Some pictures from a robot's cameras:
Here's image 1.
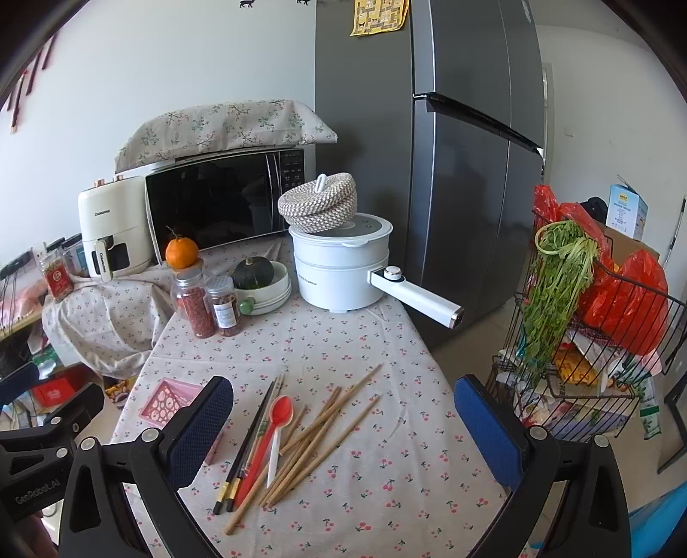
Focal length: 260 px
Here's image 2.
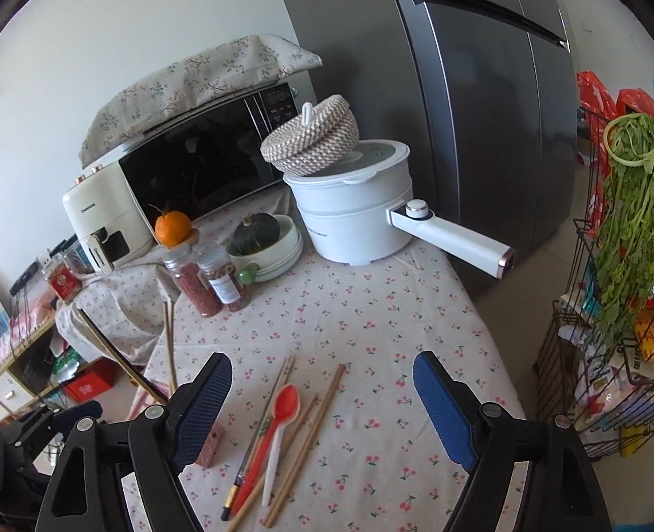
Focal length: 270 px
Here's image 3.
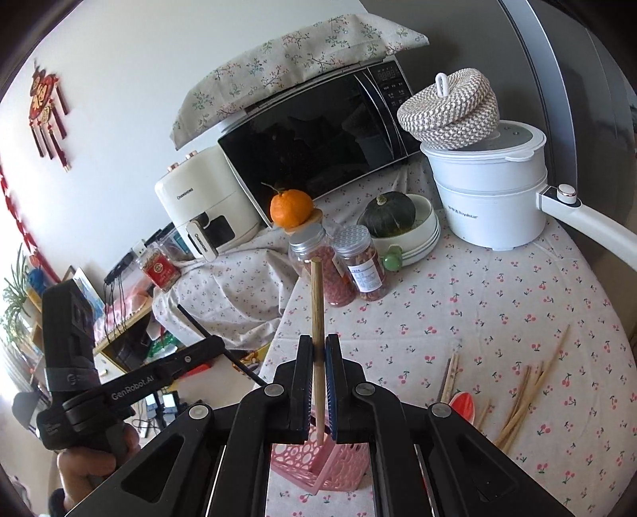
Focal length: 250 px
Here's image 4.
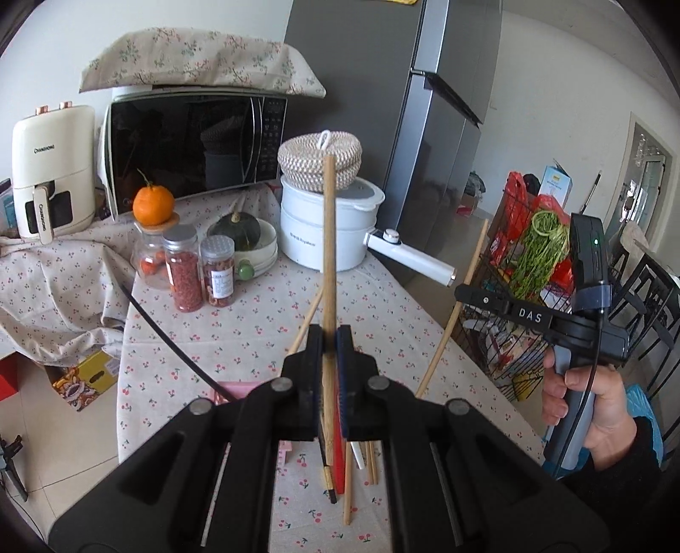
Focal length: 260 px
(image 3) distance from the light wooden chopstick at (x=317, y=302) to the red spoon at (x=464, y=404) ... 220 mm
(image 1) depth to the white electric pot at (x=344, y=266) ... 534 mm
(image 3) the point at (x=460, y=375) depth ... 248 mm
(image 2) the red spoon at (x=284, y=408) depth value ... 304 mm
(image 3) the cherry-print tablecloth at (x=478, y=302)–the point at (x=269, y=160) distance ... 484 mm
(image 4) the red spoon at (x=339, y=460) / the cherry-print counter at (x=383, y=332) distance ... 261 mm
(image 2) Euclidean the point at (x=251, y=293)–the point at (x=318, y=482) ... 376 mm
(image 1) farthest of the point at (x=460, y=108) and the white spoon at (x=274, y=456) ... The point at (x=460, y=108)
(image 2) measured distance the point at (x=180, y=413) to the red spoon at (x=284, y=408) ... 268 mm
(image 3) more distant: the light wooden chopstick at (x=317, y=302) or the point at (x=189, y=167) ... The point at (x=189, y=167)
